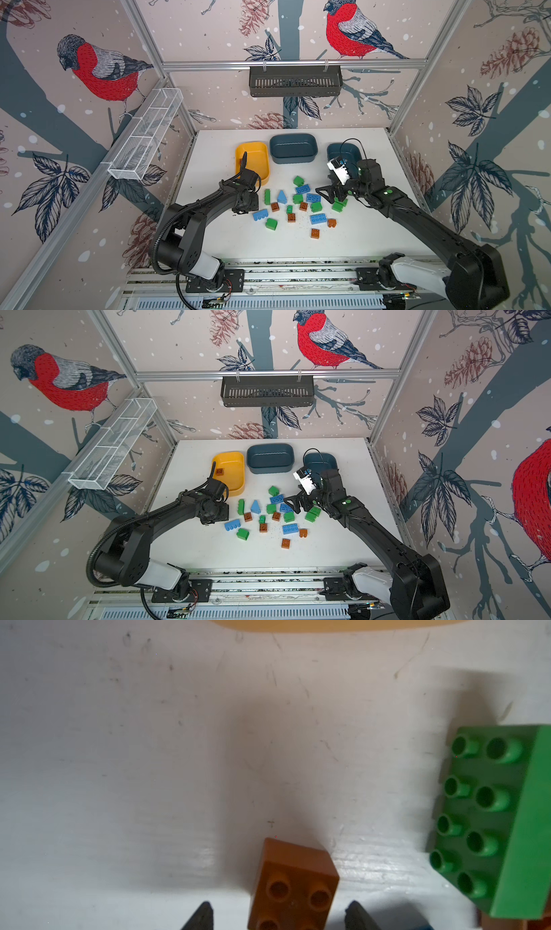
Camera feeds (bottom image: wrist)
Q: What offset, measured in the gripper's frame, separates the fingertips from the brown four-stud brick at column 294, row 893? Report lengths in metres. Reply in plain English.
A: My fingers reach the brown four-stud brick at column 294, row 893 once I move 0.007 meters right, 0.011 meters up and 0.001 meters forward.
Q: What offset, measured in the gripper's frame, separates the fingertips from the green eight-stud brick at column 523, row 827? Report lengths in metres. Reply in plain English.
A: My fingers reach the green eight-stud brick at column 523, row 827 once I move 0.083 meters right, 0.041 meters up and 0.001 meters back.
